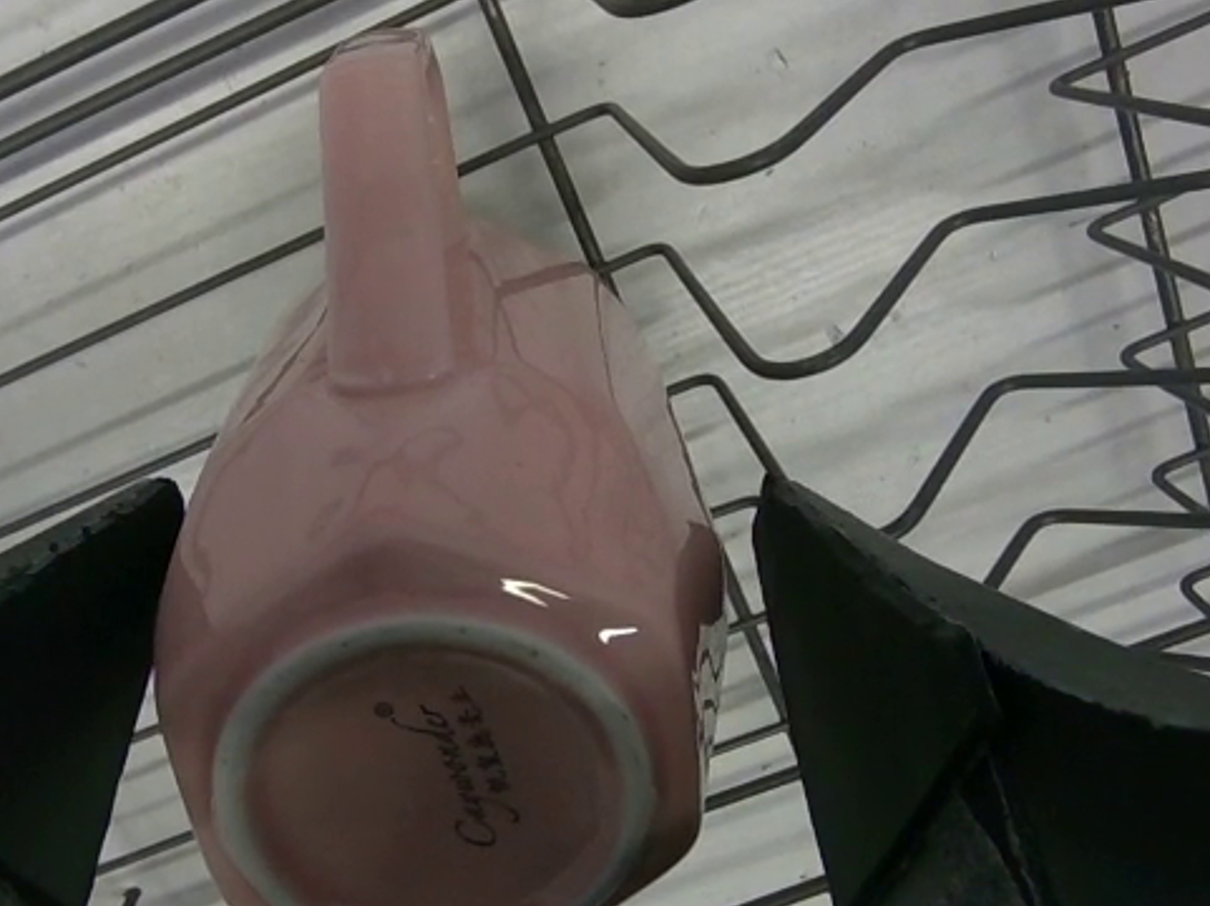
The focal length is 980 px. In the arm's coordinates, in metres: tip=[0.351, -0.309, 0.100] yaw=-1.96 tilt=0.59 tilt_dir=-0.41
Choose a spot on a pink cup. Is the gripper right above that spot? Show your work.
Pink cup: at (444, 627)
Where the gripper would land: (459, 552)
Error right in the image ≈ 0.000 m
Error up in the image ≈ 0.012 m (measured in the arm's xy plane; from this camera angle, the point appears below the landing spot)
Image right, in the arm's axes = (cos(yaw), sin(yaw)) = (cos(-1.96), sin(-1.96)) = (-0.379, -0.925)
Image up, in the arm's axes = (-sin(yaw), cos(yaw)) = (0.925, -0.379)
Move = error right × image right + error up × image up = 0.000 × (-0.379, -0.925) + 0.012 × (0.925, -0.379) = (0.011, -0.005) m
Target = tip + move = (0.351, -0.309) + (0.011, -0.005) = (0.362, -0.314) m
Length of the move = √(0.011² + (-0.005)²) = 0.012 m
Lined up (within 0.02 m)? 0.012 < 0.02, so yes
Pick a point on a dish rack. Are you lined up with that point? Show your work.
Dish rack: at (926, 358)
Where the gripper would land: (459, 552)
Error right in the image ≈ 0.111 m
Error up in the image ≈ 0.011 m
Image right, in the arm's axes = (cos(yaw), sin(yaw)) = (cos(-1.96), sin(-1.96)) = (-0.379, -0.925)
Image up, in the arm's axes = (-sin(yaw), cos(yaw)) = (0.925, -0.379)
Move = error right × image right + error up × image up = 0.111 × (-0.379, -0.925) + 0.011 × (0.925, -0.379) = (-0.032, -0.107) m
Target = tip + move = (0.351, -0.309) + (-0.032, -0.107) = (0.319, -0.416) m
Length of the move = √((-0.032)² + (-0.107)²) = 0.112 m
Lined up (within 0.02 m)? 0.112 ≥ 0.02, so no
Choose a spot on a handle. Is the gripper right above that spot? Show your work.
Handle: at (401, 318)
Where the gripper would land: (459, 552)
Error right in the image ≈ -0.006 m
Error up in the image ≈ 0.039 m
Image right, in the arm's axes = (cos(yaw), sin(yaw)) = (cos(-1.96), sin(-1.96)) = (-0.379, -0.925)
Image up, in the arm's axes = (-sin(yaw), cos(yaw)) = (0.925, -0.379)
Move = error right × image right + error up × image up = -0.006 × (-0.379, -0.925) + 0.039 × (0.925, -0.379) = (0.038, -0.009) m
Target = tip + move = (0.351, -0.309) + (0.038, -0.009) = (0.389, -0.318) m
Length of the move = √(0.038² + (-0.009)²) = 0.039 m
Lined up (within 0.02 m)? 0.039 ≥ 0.02, so no
